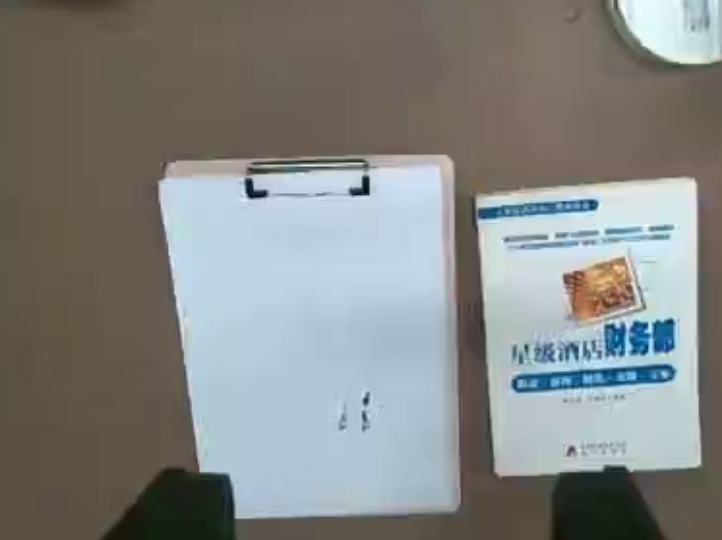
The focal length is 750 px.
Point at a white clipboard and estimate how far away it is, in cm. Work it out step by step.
Location: (312, 264)
Opposite edges: (183, 341), (455, 333)
Span in pixels = sqrt((455 - 183)**2 + (341 - 333)**2) = 272 px
Actual span ~ 22.1 cm
Distance from the camera = focal length * actual span / span in pixels = 750 * 22.1 / 272 = 60.9 cm
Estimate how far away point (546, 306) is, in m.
0.593
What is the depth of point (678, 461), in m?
0.624
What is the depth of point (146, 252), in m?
0.594
